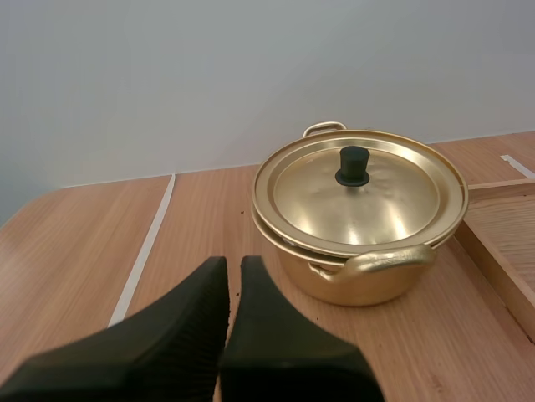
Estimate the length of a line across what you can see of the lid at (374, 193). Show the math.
Real span ≈ 16.7 cm
Endpoints: (253, 193), (467, 193)
Apparent span = 467 − 253 = 214 px
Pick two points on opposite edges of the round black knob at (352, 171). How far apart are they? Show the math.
Real span ≈ 3.2 cm
Endpoints: (352, 146), (352, 186)
Apparent span = 186 − 146 = 40 px
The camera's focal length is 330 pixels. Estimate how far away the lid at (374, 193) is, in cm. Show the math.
Depth = focal length × real span ÷ apparent span = 330 × 16.7 ÷ 214 = 25.8 cm
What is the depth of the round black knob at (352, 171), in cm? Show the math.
Depth = focal length × real span ÷ apparent span = 330 × 3.2 ÷ 40 = 26.4 cm
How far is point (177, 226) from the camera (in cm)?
38.2
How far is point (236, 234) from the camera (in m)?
0.357
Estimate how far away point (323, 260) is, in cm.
21.6
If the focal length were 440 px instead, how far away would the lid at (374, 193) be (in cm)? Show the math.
Depth = focal length × real span ÷ apparent span = 440 × 16.7 ÷ 214 = 34.3 cm
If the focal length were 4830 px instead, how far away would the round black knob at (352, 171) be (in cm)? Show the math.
Depth = focal length × real span ÷ apparent span = 4830 × 3.2 ÷ 40 = 386.4 cm
